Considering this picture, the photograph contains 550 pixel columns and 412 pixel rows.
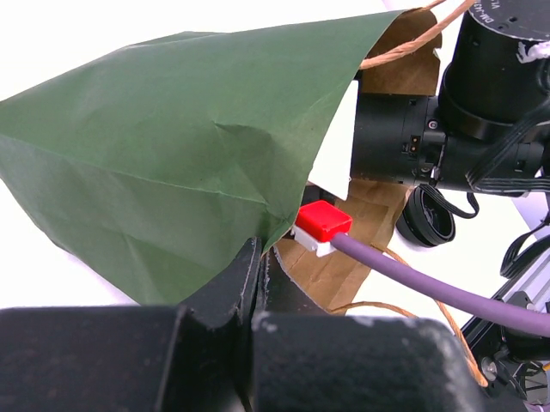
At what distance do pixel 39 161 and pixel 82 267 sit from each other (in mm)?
138

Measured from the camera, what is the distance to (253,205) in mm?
129

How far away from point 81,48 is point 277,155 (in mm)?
383

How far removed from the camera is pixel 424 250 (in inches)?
19.95

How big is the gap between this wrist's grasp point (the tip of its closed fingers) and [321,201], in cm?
3.4

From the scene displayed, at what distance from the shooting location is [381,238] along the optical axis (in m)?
0.257

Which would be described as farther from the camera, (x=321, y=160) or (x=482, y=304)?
(x=321, y=160)

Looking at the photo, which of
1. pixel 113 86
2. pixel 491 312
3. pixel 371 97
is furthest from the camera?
pixel 371 97

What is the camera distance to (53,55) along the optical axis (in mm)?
368

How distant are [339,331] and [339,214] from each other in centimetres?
11.2

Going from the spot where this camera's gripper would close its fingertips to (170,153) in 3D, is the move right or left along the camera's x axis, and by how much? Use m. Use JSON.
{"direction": "left", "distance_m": 0.040}

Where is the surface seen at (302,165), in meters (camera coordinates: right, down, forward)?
(0.010, -0.016, 0.118)

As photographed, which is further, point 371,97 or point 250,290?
point 371,97

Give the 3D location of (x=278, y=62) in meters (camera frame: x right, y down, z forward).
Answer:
(0.002, -0.061, 0.139)

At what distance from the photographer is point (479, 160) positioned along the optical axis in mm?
185

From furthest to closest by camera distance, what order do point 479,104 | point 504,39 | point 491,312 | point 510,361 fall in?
point 510,361, point 479,104, point 504,39, point 491,312

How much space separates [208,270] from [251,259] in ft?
0.173

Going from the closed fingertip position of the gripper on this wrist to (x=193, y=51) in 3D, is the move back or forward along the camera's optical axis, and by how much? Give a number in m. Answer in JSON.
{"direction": "forward", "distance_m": 0.021}

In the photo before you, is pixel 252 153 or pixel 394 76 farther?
pixel 394 76

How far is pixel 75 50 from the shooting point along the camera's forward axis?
0.381 meters

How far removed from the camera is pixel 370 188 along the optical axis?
0.255 m

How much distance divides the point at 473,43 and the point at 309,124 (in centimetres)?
8.9

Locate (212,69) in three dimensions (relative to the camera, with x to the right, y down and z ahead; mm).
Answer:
(-28, -64, 153)

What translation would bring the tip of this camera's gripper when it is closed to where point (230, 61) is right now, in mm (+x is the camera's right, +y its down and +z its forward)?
(-14, -84, 2)

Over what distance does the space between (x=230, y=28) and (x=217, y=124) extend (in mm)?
445

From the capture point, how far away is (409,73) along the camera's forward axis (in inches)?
8.27

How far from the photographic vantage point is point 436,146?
191mm
